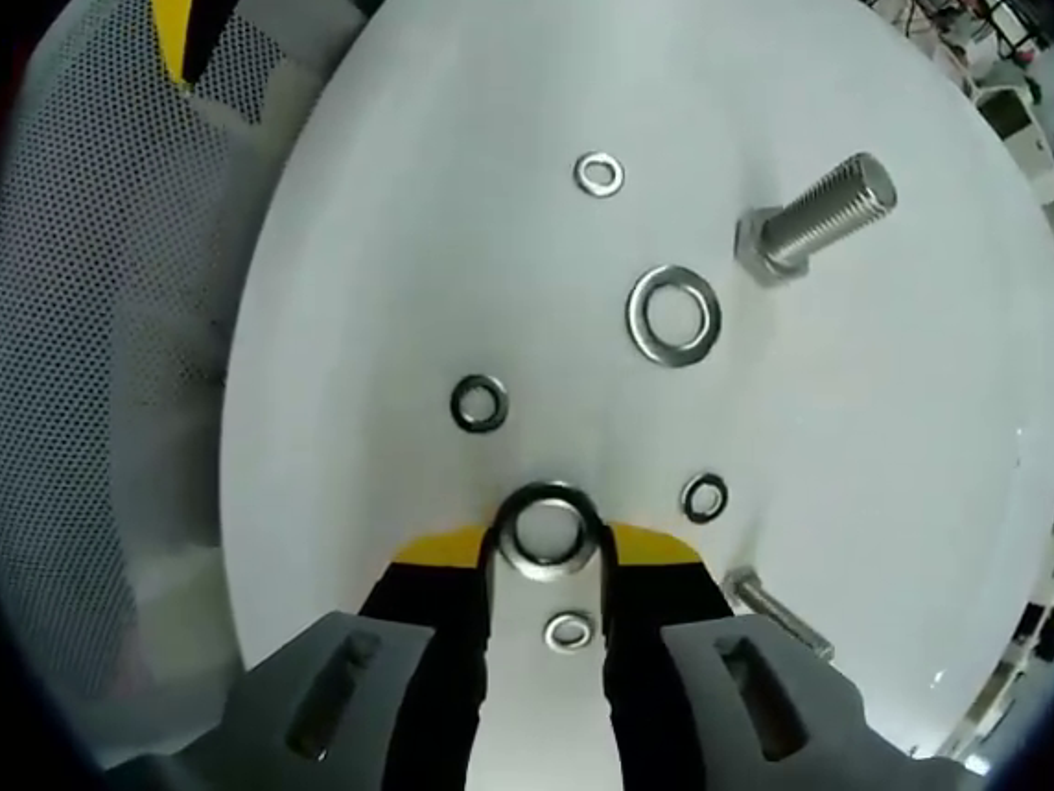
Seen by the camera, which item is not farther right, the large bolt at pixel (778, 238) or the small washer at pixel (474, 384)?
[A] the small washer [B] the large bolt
[A]
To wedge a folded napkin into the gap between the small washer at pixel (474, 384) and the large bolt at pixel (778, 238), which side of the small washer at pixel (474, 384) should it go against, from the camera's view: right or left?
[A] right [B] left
[A]
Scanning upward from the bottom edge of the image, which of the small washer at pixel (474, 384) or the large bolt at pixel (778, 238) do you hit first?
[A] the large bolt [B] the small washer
[B]
